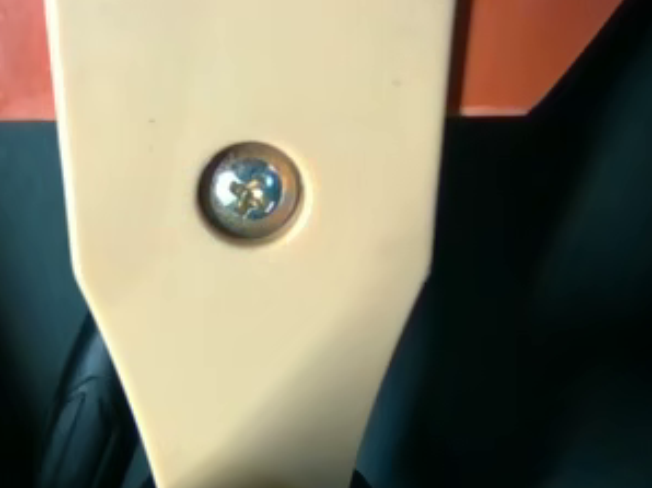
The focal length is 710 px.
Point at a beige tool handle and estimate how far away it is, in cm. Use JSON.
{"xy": [248, 18], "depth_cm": 5.4}
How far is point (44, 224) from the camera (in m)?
0.143
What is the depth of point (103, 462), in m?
0.161
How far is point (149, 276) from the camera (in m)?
0.064
